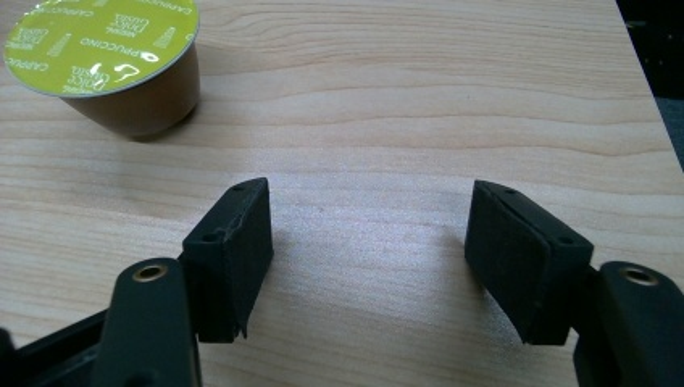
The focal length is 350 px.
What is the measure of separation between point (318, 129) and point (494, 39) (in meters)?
0.09

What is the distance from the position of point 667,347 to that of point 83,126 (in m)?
0.17

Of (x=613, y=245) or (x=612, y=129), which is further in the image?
(x=612, y=129)

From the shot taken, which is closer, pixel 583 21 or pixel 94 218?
pixel 94 218

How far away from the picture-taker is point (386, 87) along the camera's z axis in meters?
0.14

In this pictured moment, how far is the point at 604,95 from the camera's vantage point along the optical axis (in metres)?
0.14

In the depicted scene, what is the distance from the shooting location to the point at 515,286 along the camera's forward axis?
0.232 feet

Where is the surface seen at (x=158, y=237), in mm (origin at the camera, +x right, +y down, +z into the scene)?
(-57, 14, 108)

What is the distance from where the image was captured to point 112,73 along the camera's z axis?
0.09m

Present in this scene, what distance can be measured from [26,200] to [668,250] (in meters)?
0.20

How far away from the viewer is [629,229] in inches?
4.36

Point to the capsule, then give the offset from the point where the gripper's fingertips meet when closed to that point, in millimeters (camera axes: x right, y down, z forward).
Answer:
(104, 62), offset (-73, -42, -18)

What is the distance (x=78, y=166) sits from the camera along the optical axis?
12.1 centimetres

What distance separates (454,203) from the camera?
0.12m

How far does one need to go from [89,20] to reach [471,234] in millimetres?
124

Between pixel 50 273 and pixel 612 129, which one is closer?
pixel 50 273

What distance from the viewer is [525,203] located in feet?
0.25

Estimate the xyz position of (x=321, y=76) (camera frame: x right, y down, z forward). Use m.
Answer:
(-0.008, -0.048, 0.143)
